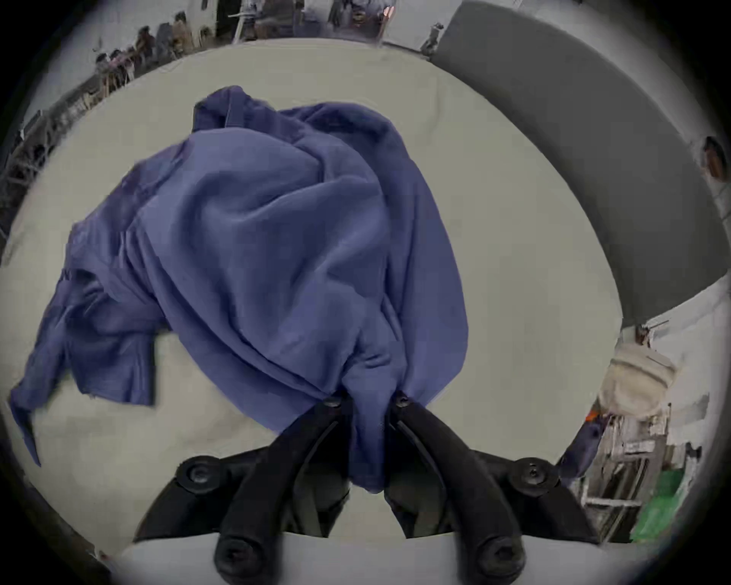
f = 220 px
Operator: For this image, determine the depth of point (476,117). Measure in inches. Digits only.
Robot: 13.8
